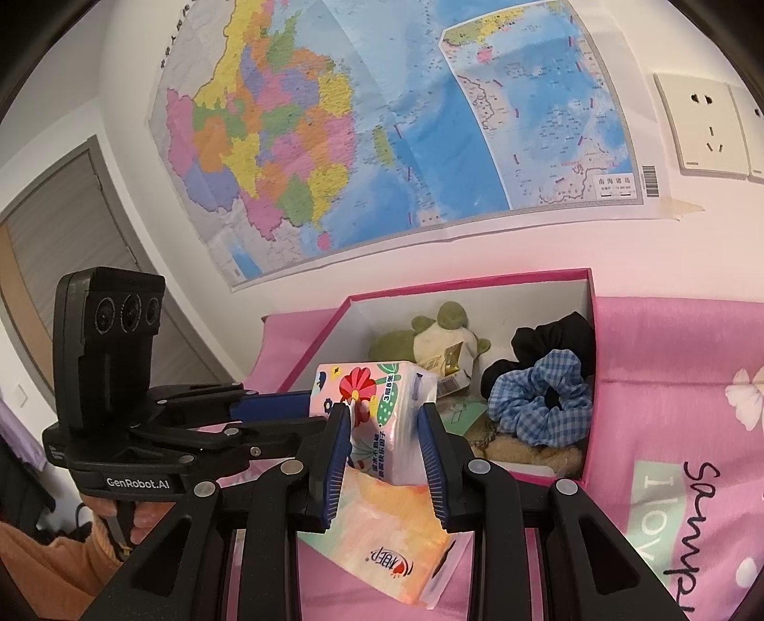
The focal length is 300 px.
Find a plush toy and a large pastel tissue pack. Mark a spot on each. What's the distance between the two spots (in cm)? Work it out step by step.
Plush toy: at (430, 337), depth ≈ 29.9 cm
Large pastel tissue pack: at (386, 395), depth ≈ 12.0 cm
Offset across the image ≈ 5.3 cm
Depth offset = 29.9 - 12.0 = 17.9 cm
Straight-line distance = √(offset across the image² + depth offset²) = √(5.3² + 17.9²) = 18.7 cm
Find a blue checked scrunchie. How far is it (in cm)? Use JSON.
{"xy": [515, 404], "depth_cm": 19.6}
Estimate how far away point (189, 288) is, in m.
1.067
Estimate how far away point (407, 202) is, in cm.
30.0
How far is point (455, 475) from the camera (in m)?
0.074
